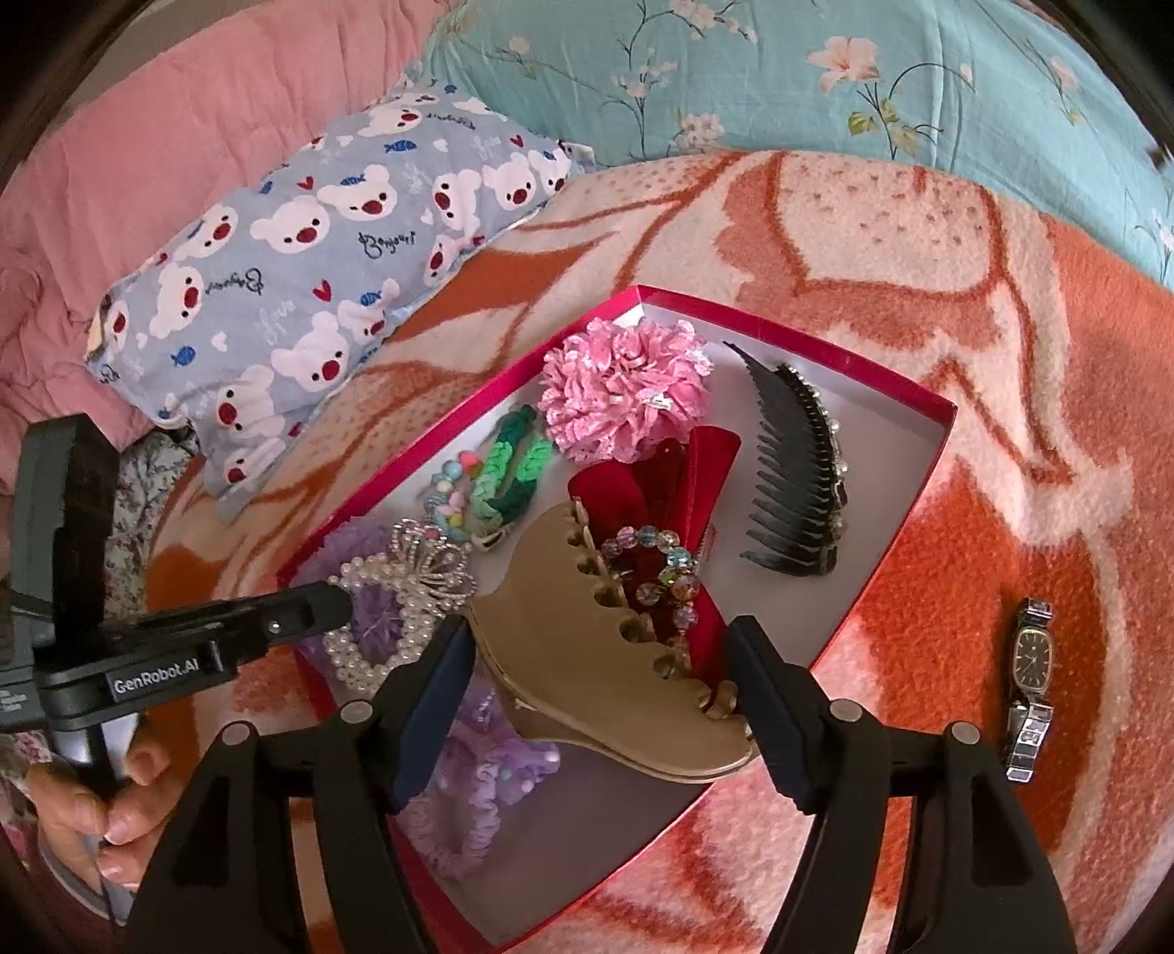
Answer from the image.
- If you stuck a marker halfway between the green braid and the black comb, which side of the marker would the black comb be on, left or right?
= right
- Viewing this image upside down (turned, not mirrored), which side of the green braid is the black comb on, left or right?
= left
